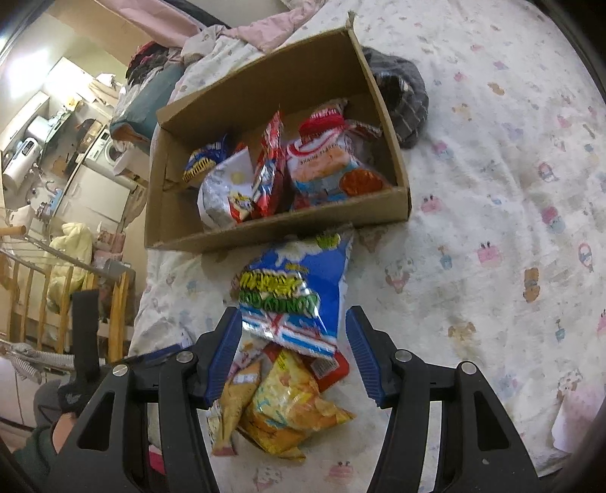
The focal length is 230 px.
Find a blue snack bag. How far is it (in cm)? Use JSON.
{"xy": [291, 295], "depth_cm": 16.5}
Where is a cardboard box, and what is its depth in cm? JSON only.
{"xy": [322, 67], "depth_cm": 19.5}
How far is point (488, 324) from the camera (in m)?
0.122
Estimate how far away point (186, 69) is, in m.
0.579
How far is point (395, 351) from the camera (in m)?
0.077
